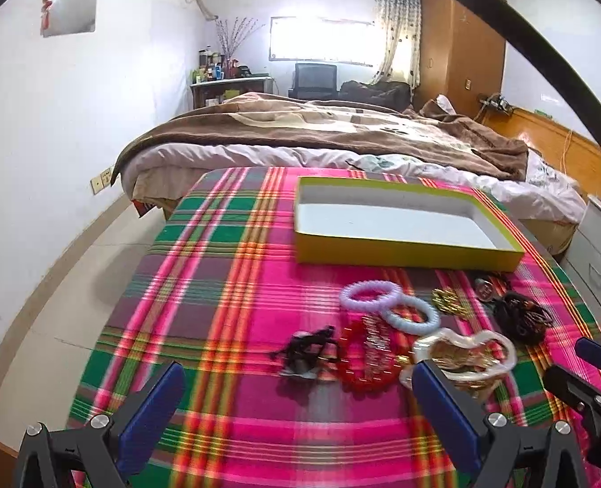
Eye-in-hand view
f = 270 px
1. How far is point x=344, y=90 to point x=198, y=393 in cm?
approx. 276.7 cm
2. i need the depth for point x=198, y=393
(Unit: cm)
approx. 15.0 cm
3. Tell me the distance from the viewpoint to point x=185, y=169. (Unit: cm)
approx. 73.4 cm
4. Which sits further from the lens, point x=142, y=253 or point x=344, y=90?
point x=344, y=90
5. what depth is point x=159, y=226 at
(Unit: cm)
approx. 129.8 cm
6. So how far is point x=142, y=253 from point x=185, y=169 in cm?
approx. 60.0 cm
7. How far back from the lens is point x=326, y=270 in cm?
approx. 25.8 cm
